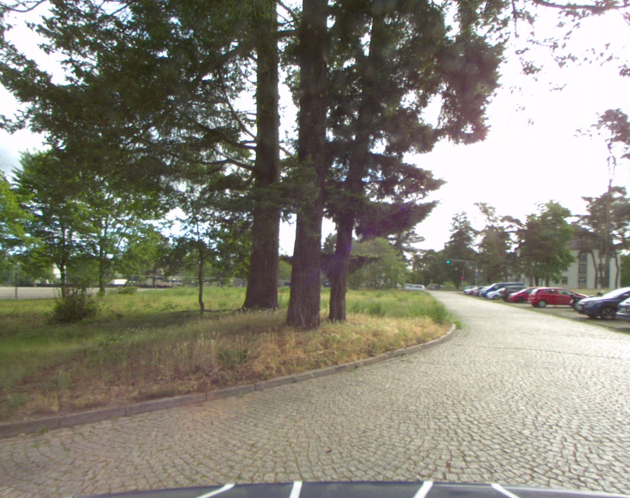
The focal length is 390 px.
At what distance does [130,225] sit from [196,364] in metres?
25.5

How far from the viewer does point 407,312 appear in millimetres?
17975

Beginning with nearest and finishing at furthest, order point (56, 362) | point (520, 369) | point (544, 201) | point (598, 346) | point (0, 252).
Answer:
point (56, 362)
point (520, 369)
point (598, 346)
point (0, 252)
point (544, 201)

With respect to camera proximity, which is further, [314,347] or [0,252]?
[0,252]

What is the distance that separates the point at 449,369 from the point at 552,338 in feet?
22.7

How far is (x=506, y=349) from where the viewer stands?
10.3 metres

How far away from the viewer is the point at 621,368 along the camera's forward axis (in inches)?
315

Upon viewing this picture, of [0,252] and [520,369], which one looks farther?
[0,252]

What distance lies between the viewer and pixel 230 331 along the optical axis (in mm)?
8677

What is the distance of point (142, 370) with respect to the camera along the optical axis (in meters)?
6.00

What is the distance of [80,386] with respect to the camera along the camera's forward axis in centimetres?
518

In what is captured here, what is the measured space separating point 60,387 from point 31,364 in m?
2.24

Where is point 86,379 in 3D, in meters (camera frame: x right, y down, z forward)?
(-3.44, 1.96, 5.45)

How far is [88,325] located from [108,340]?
37.4 inches

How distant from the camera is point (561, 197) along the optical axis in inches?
3043

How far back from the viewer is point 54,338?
878cm

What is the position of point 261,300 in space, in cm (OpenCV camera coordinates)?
(-167, 158, 1156)

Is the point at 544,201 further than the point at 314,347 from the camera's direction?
Yes

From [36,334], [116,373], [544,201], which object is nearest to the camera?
[116,373]

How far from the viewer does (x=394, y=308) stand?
18051mm

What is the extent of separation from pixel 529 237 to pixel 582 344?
65.7 metres

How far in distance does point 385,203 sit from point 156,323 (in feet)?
24.2

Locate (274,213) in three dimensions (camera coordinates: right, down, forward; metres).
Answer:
(-0.70, -0.57, 6.55)
